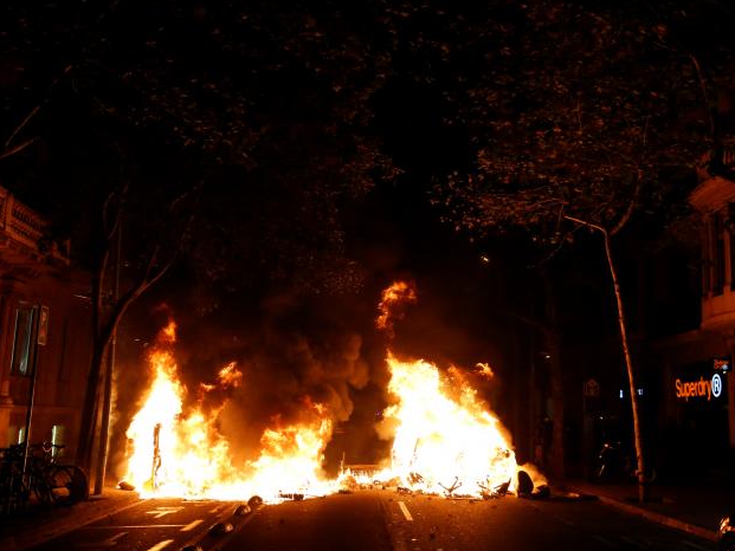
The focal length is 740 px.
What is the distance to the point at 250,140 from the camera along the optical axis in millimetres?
17802

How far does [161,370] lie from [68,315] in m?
4.82

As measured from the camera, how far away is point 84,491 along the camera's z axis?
1783 cm

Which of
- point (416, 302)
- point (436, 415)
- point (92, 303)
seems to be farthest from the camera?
point (416, 302)

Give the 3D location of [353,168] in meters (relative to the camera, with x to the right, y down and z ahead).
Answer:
(-0.41, -3.09, 21.48)

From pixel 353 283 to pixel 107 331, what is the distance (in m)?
8.41

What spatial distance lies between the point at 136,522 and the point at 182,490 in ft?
20.9

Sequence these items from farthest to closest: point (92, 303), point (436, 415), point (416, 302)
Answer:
point (416, 302)
point (436, 415)
point (92, 303)

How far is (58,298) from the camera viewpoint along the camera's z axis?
26627mm

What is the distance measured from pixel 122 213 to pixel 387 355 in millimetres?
11822

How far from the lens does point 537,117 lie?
1718 cm

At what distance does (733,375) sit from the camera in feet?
81.6

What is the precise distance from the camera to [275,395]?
980 inches

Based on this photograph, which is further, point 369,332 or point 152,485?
point 369,332

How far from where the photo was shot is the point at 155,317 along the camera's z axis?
28176 millimetres

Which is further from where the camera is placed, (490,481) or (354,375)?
(354,375)

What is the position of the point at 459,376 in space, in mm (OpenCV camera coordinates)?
(3324, 3643, 26694)

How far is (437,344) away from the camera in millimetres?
29405

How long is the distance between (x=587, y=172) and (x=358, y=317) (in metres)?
13.2

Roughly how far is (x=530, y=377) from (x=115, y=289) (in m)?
16.4

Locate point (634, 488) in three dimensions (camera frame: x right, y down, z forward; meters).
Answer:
(8.16, 6.52, 22.56)

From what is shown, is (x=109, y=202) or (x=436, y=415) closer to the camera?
(x=109, y=202)

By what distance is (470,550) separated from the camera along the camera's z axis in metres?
11.8
